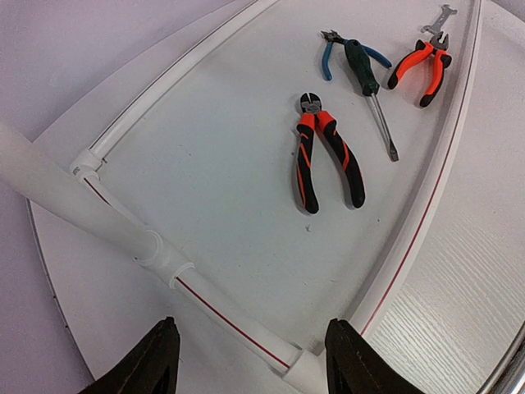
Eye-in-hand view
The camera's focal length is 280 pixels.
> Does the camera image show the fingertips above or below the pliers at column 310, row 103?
In the camera image, the fingertips are below the pliers at column 310, row 103.
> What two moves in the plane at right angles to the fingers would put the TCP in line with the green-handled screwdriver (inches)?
Aligning the claw with the green-handled screwdriver in the gripper frame takes 5.6 in to the right and 4.3 in up.
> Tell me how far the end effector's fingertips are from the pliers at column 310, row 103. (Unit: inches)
The straight-line distance between the gripper tips and the pliers at column 310, row 103 is 11.6 in.
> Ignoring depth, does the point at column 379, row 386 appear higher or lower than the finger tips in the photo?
The point at column 379, row 386 is lower in the photo.
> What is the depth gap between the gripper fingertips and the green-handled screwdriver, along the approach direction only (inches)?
In the pointing direction, the distance still to close between the jaws and the green-handled screwdriver is 12.7 in.
